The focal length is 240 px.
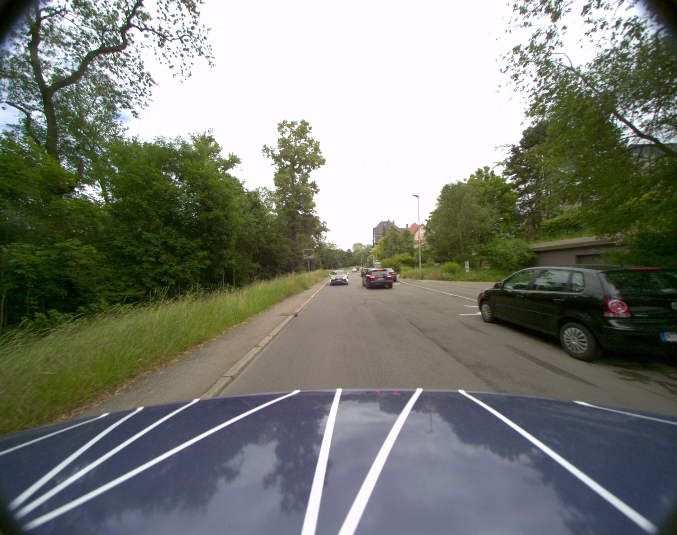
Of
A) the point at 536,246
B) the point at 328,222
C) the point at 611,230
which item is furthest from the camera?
the point at 328,222

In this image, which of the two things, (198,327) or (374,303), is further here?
(374,303)

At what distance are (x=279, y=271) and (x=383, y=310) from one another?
102ft

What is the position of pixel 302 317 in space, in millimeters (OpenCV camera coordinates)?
(-1314, 1665, 8351)

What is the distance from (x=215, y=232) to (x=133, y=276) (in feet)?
17.3

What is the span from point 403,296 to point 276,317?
666 cm

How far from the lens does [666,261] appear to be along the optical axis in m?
5.84

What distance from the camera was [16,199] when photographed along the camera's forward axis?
7656 millimetres

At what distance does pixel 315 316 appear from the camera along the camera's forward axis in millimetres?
8514

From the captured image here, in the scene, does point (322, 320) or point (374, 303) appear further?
point (374, 303)

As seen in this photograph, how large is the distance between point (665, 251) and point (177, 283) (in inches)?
873

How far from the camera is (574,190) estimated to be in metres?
8.13

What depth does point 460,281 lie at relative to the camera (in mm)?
19701

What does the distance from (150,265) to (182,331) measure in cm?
1246

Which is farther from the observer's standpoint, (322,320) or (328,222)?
(328,222)

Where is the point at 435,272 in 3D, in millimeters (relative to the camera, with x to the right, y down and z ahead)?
(8910, 234, 22216)

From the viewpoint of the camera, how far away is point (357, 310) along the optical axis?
29.5 ft

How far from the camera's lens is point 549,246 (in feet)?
63.7

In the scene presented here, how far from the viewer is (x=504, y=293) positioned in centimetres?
545

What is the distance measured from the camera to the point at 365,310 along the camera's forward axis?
883cm

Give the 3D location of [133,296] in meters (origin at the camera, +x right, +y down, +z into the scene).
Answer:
(-11.56, 1.46, 13.33)

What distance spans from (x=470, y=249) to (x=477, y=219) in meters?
3.15

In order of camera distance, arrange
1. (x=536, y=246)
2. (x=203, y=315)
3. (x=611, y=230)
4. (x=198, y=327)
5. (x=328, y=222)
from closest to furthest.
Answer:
1. (x=198, y=327)
2. (x=203, y=315)
3. (x=611, y=230)
4. (x=536, y=246)
5. (x=328, y=222)
